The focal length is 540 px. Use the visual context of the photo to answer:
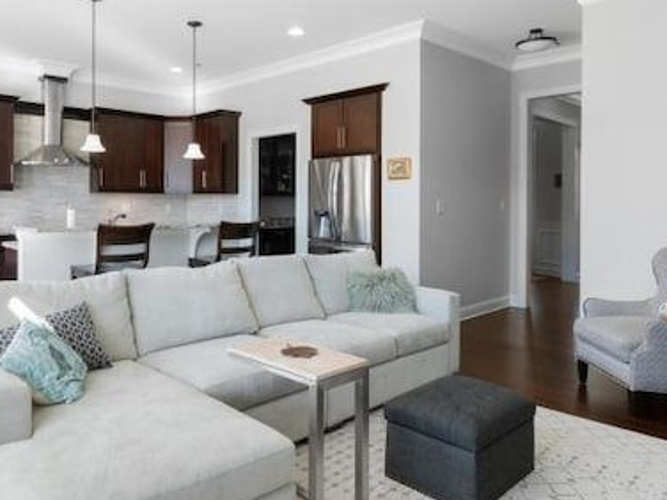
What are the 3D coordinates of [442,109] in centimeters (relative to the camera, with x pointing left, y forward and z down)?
(-106, 548, -142)

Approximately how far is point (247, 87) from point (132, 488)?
6.04 metres

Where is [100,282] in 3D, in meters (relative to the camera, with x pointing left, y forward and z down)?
(1.24, 2.74, 0.17)

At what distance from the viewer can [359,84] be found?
5677mm

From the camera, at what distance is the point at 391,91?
17.7 feet

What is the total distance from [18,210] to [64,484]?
559cm

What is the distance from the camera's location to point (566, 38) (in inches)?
223

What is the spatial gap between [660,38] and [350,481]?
3776 mm

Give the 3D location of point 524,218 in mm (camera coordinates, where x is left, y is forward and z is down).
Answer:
(-2143, 6505, -375)

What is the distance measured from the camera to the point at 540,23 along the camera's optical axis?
5.17 m

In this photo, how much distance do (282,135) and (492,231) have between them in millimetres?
2737

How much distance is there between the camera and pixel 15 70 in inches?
233

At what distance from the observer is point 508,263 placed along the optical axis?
662 cm

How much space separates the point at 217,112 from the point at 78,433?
5656mm

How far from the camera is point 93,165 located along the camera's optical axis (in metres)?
6.44

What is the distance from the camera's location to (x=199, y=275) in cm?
317

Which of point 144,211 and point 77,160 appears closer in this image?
point 77,160

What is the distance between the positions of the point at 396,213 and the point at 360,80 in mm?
1472

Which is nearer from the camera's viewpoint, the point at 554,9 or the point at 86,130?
the point at 554,9

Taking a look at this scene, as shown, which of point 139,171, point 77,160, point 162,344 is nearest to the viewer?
point 162,344

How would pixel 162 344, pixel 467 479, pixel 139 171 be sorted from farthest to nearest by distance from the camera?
pixel 139 171 → pixel 162 344 → pixel 467 479

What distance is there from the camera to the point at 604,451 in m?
3.03

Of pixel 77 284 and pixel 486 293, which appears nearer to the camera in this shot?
pixel 77 284
